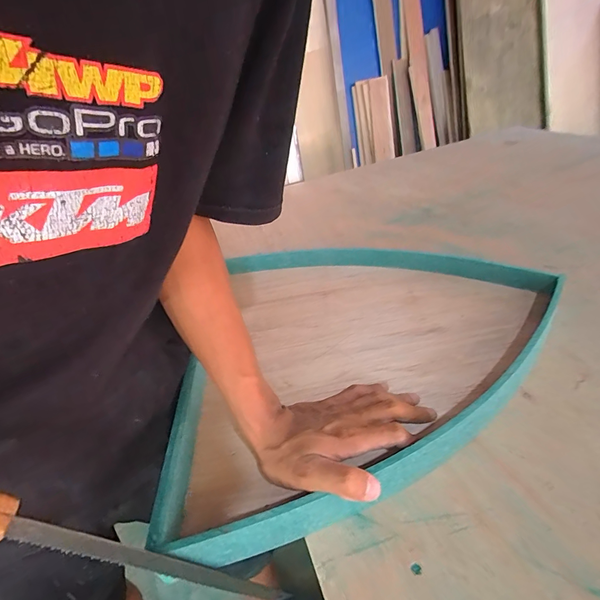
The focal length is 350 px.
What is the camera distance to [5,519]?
20.1 centimetres

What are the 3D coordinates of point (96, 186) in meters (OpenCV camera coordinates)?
(-0.103, -0.058, 0.179)

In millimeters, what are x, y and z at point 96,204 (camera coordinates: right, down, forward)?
(-108, -50, 186)

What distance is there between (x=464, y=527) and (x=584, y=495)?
10.3 cm

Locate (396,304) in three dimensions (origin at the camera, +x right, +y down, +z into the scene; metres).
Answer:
(0.141, 0.007, 0.514)

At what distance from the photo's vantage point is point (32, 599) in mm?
389

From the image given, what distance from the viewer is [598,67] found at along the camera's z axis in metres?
1.899

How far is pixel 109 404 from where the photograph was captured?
1.093ft

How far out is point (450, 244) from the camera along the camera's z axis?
0.674 meters

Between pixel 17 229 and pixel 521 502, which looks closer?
pixel 17 229

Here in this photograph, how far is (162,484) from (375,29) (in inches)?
88.42

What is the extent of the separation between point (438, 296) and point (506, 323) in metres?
0.099

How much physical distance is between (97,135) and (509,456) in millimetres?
402

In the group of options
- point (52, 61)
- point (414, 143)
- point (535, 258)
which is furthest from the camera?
point (414, 143)

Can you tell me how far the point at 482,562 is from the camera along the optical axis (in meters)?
0.271

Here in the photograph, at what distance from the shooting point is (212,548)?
0.909 ft

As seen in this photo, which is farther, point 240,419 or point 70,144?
point 240,419

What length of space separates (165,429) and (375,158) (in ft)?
6.380

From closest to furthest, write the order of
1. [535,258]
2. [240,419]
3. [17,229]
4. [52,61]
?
[52,61]
[17,229]
[240,419]
[535,258]

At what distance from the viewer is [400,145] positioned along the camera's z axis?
2033mm

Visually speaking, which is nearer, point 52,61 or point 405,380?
point 52,61

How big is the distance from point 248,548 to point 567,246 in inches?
25.75

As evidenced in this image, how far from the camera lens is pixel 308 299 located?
577 millimetres
